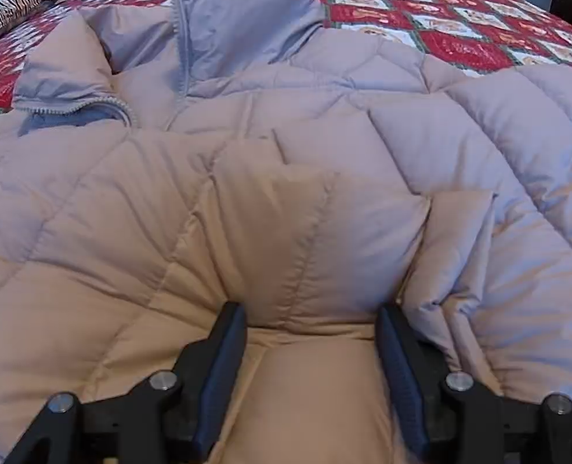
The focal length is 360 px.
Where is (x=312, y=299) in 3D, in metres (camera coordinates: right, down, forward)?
(0.008, 0.021, 0.110)

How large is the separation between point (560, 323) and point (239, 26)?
0.762 feet

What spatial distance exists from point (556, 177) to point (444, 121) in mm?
55

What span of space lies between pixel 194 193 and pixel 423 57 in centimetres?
19.6

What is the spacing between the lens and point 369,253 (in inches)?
4.20

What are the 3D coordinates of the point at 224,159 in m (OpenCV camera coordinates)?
(-0.022, -0.026, 0.125)

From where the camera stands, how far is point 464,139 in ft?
0.429

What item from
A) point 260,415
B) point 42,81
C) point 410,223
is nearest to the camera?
point 260,415

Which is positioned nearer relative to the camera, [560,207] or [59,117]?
[560,207]

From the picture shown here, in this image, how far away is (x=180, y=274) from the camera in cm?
11.5

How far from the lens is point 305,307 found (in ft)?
0.363

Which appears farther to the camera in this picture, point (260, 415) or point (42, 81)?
point (42, 81)

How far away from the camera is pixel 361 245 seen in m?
0.107

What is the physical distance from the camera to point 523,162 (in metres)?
0.118

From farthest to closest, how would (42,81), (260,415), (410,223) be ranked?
(42,81) > (410,223) > (260,415)

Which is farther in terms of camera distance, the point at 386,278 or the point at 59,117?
the point at 59,117

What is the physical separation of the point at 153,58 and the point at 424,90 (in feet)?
0.724

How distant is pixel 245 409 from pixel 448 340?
0.195ft

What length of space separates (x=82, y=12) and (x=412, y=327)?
1.086ft

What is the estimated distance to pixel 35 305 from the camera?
0.091 metres

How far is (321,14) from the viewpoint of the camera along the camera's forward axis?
242 mm

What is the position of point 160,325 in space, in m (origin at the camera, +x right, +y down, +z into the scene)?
(-0.041, 0.030, 0.108)

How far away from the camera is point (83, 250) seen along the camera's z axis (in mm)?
106
